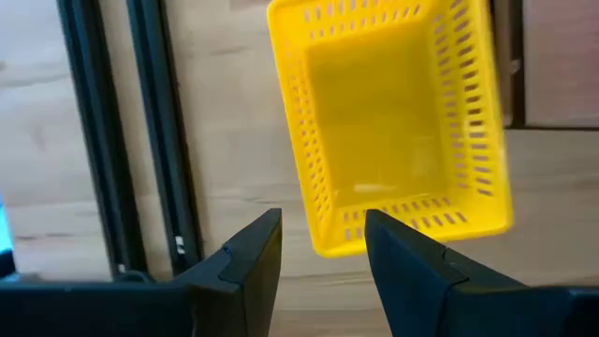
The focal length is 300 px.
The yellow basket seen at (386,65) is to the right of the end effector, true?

yes

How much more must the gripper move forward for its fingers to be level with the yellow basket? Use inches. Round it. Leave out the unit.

5

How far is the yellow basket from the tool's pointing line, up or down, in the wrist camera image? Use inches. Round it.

2 up

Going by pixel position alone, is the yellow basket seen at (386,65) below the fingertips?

no

